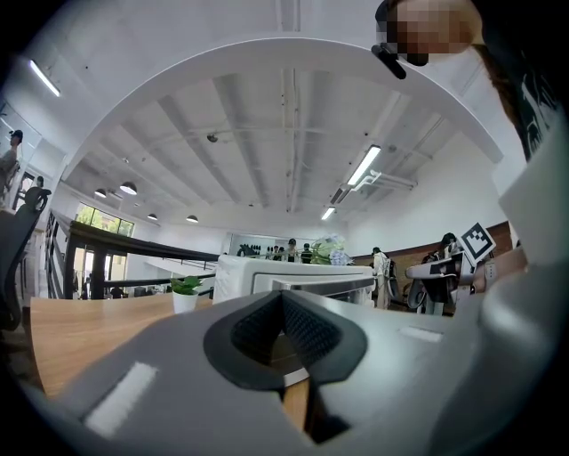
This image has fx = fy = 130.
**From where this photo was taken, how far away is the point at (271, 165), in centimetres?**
376.2 centimetres, roughly.

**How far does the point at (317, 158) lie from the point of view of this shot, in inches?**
The camera is 124.6 inches from the point at (317, 158).

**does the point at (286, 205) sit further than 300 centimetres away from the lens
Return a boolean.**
True

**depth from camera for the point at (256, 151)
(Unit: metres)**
Roughly 3.306 metres.

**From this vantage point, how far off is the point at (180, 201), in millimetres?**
The camera is 5809 millimetres from the point at (180, 201).

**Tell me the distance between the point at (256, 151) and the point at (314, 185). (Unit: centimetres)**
Roughly 216.7 centimetres in a straight line.

